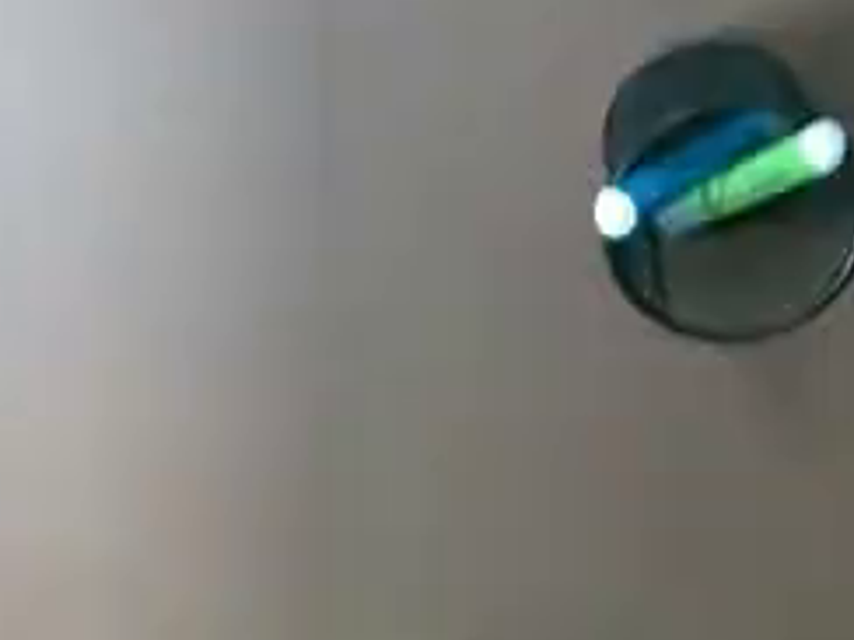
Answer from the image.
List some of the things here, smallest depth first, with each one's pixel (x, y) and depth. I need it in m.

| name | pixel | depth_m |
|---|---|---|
| green marker | [813, 152] | 0.434 |
| blue marker | [663, 180] | 0.477 |

